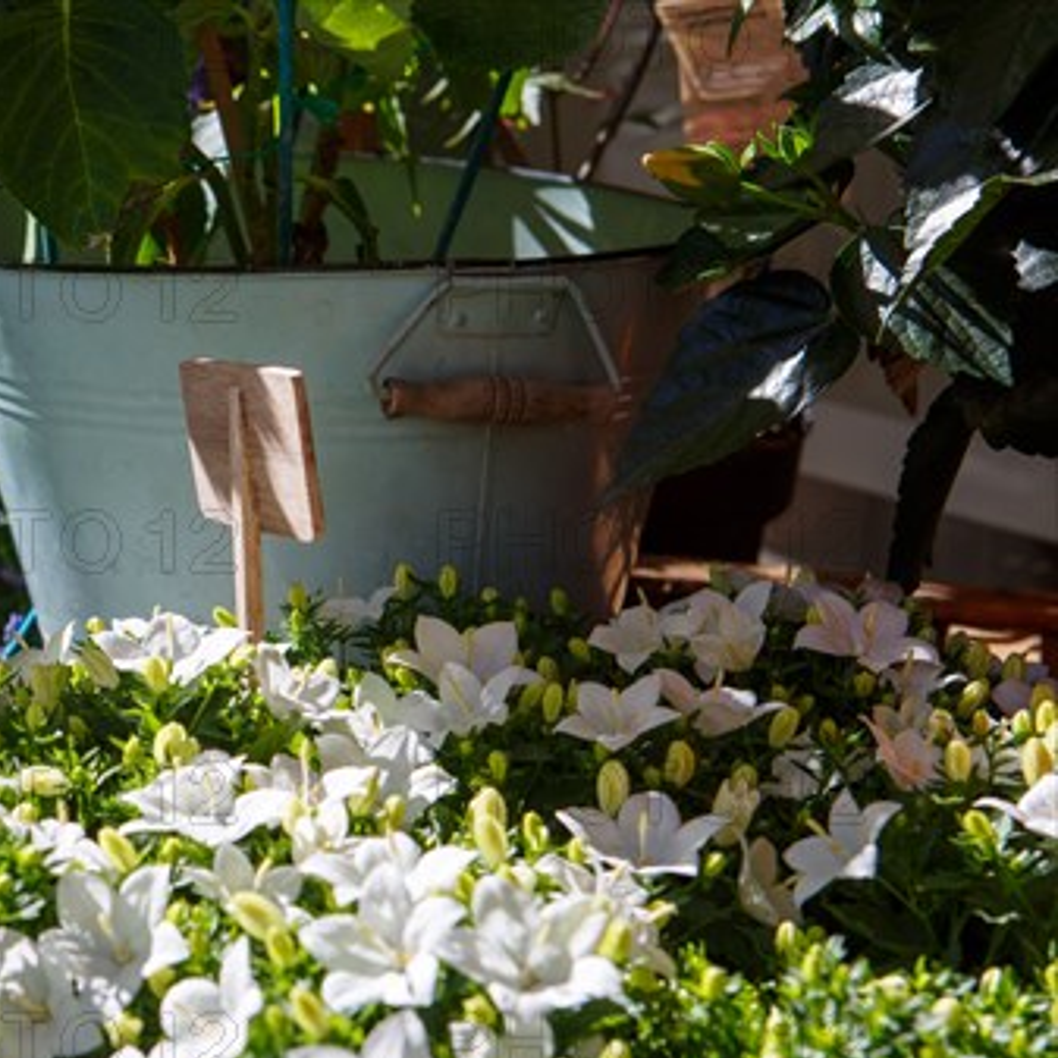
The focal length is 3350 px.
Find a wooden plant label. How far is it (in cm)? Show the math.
Location: (252, 463)
Edge pixels: (237, 362), (265, 626)
Apparent span = sqrt((265 - 237)^2 + (626 - 362)^2) = 265 px
Physical span ≈ 10.8 cm
Distance = focal length * physical span / apparent span = 3350 * 10.8 / 265 = 136.5 cm
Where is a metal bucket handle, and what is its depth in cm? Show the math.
Location: (497, 387)
Edge pixels: (372, 365), (616, 372)
Apparent span = sqrt((616 - 372)^2 + (372 - 365)^2) = 244 px
Physical span ≈ 10.7 cm
Distance = focal length * physical span / apparent span = 3350 * 10.7 / 244 = 146.9 cm
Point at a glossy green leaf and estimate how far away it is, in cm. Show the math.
Location: (739, 375)
Edge pixels: (613, 488), (827, 296)
Apparent span = sqrt((827 - 613)^2 + (488 - 296)^2) = 288 px
Physical span ≈ 12.3 cm
Distance = focal length * physical span / apparent span = 3350 * 12.3 / 288 = 143.1 cm
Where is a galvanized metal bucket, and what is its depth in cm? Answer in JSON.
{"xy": [365, 346], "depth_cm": 146.9}
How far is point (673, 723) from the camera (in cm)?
133.5
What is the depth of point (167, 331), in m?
1.48
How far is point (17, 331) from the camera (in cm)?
151.2
